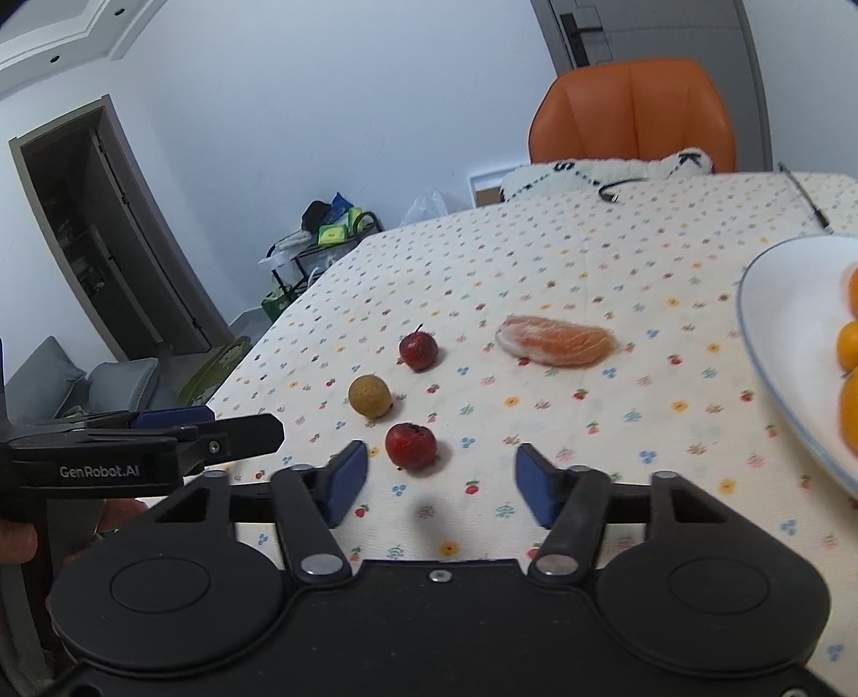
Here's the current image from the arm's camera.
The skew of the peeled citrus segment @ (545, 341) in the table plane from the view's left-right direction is 30°.
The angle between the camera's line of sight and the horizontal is 32°.
